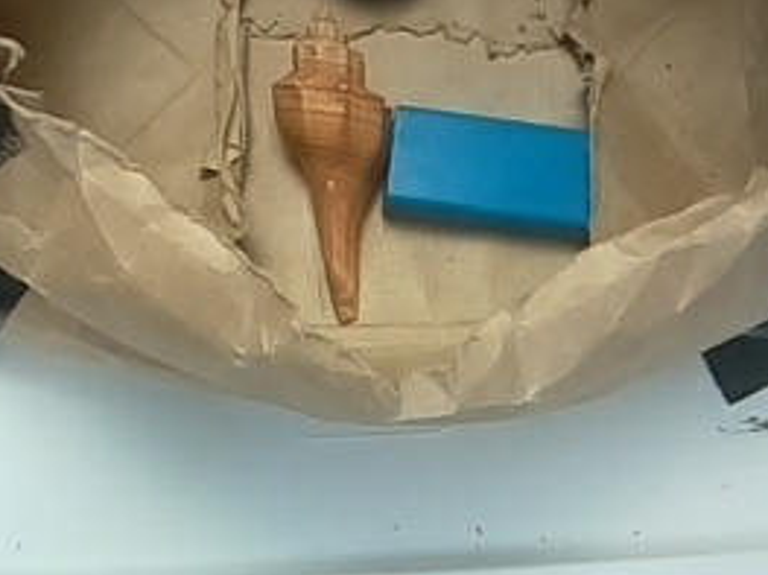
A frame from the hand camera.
Seen from the reverse side of a transparent slide of this photo, which side of the white lid is the blue block at <489, 170> on: right or left? Answer: left
If objects in the photo were listed from top to bottom, which of the white lid or the blue block at <489, 170> would come later? Answer: the white lid
To push the blue block at <489, 170> toward the orange seashell, should I put my hand on the left or right side of the blue block at <489, 170>, as seen from the camera? Answer: right
